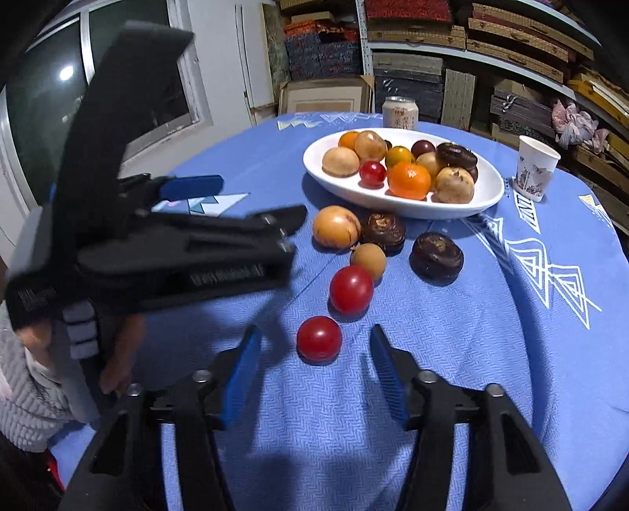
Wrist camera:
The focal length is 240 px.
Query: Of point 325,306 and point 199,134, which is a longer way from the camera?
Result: Point 199,134.
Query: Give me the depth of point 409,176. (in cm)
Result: 21.4 cm.
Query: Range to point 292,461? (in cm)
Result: 10.0 cm.
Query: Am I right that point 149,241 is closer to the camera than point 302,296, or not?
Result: Yes.
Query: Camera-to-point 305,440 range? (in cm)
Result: 10.9 cm.
